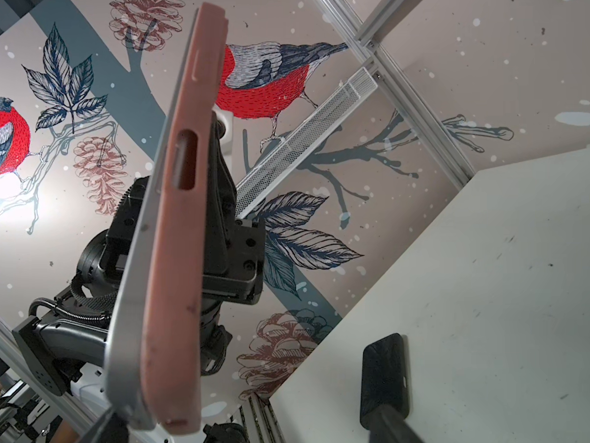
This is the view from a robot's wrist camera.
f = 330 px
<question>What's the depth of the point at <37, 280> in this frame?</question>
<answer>Its depth is about 64.6 centimeters.</answer>
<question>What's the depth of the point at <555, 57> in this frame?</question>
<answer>Its depth is about 61.1 centimeters.</answer>
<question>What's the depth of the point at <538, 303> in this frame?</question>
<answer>Its depth is about 46.3 centimeters.</answer>
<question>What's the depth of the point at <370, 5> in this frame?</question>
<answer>Its depth is about 77.8 centimeters.</answer>
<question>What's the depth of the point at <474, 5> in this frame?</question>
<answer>Its depth is about 64.4 centimeters.</answer>
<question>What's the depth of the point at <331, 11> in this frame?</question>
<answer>Its depth is about 82.9 centimeters.</answer>
